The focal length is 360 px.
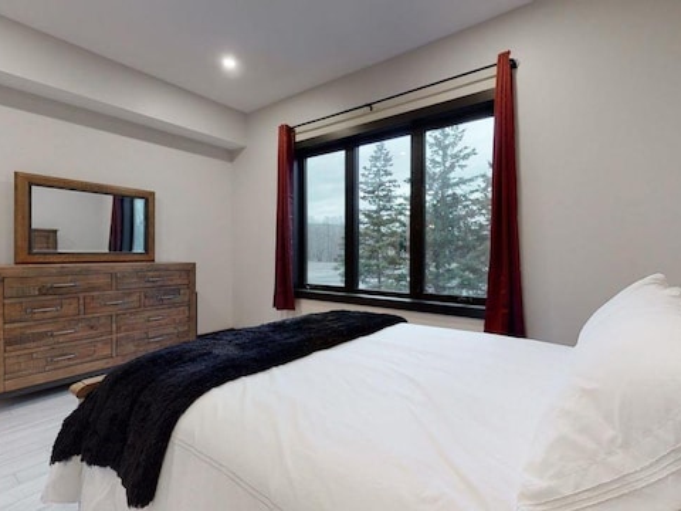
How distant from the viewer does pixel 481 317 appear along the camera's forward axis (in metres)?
2.56

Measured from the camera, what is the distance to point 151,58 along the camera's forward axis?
313 cm

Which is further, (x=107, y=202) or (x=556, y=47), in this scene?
(x=107, y=202)

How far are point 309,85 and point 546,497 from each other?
3705mm

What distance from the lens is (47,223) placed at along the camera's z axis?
3.04m

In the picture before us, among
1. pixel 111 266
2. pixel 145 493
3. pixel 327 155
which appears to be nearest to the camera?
pixel 145 493

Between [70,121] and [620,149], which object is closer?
[620,149]

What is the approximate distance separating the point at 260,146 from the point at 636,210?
11.5 ft

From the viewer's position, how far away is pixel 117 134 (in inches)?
138

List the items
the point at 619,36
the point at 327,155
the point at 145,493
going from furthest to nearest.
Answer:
the point at 327,155
the point at 619,36
the point at 145,493

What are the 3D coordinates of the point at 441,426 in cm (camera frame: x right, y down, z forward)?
(26, 43, 90)

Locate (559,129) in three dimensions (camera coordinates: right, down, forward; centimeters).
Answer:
(142, -81, 228)

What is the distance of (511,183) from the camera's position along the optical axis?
2380mm

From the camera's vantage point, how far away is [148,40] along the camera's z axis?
9.37 feet

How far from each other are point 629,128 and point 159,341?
3.89 meters

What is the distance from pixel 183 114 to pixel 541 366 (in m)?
3.82

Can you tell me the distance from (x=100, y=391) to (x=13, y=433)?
5.28ft

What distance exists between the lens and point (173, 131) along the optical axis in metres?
3.83

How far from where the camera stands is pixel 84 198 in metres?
3.26

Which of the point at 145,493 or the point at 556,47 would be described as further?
the point at 556,47

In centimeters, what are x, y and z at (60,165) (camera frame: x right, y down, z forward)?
(-242, -78, 316)

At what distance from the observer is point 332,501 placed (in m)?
0.70

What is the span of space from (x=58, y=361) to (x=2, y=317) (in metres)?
0.48
